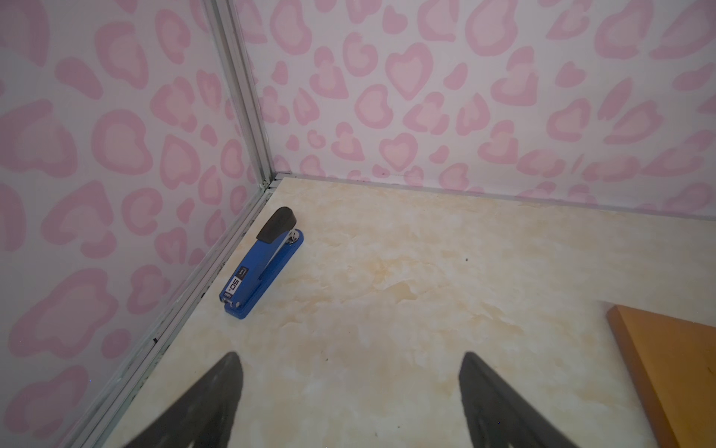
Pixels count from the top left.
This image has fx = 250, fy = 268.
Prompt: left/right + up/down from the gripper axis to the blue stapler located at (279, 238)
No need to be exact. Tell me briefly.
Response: You'd move 9 centimetres to the left and 9 centimetres down.

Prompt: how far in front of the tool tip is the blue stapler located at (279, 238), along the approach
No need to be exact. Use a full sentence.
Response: For the fingertips to be even with the blue stapler, the arm must advance 25 centimetres.

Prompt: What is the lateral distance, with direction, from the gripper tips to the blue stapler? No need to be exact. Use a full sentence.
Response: The left/right displacement of the blue stapler relative to the tool tip is 9 centimetres to the left.

